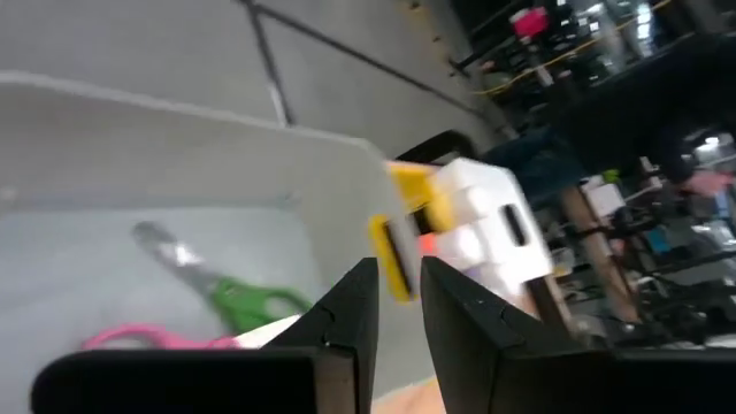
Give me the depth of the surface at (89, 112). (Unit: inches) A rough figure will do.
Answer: 5
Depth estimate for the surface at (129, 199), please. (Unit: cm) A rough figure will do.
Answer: 17
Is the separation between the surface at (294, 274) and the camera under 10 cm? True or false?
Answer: False
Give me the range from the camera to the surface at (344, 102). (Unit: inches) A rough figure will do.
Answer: 85
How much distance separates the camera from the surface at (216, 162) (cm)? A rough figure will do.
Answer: 18
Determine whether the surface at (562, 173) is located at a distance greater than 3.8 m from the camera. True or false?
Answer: False
